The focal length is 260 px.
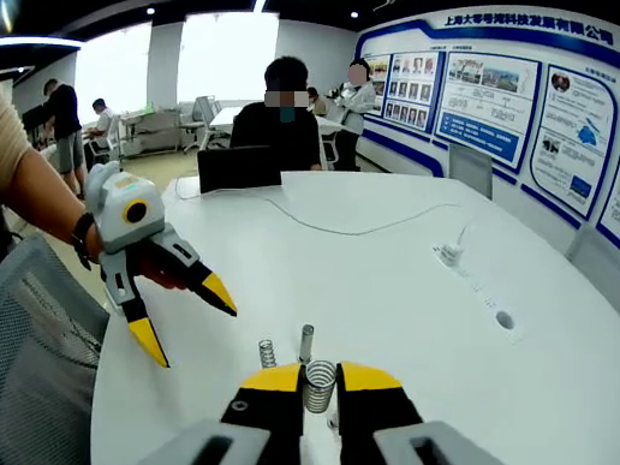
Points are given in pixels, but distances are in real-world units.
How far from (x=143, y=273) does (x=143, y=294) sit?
3.06 inches

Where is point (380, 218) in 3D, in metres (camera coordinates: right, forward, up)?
(0.166, 0.584, 0.035)

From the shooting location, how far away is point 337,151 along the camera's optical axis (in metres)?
2.41

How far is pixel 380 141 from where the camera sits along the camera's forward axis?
368.9 cm

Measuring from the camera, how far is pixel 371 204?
2.111 ft

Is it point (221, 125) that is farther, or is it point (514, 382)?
point (221, 125)

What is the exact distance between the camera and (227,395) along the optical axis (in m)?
0.21

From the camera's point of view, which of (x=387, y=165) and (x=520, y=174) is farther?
(x=387, y=165)

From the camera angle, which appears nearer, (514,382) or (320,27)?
(514,382)

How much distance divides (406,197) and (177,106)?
4.57 meters

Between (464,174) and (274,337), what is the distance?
1496 mm

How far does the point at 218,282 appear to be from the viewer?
0.793 ft

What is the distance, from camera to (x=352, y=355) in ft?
0.87

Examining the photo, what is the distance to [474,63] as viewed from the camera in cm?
171.6

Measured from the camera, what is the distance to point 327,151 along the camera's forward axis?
241.0 cm

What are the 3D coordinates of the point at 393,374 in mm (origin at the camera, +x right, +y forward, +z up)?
(94, 245, -161)

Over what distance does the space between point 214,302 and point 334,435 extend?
178mm

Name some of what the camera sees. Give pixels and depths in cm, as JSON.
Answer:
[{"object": "table", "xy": [341, 272], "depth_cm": 40.0}, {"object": "held spring", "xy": [319, 386], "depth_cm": 10.9}]
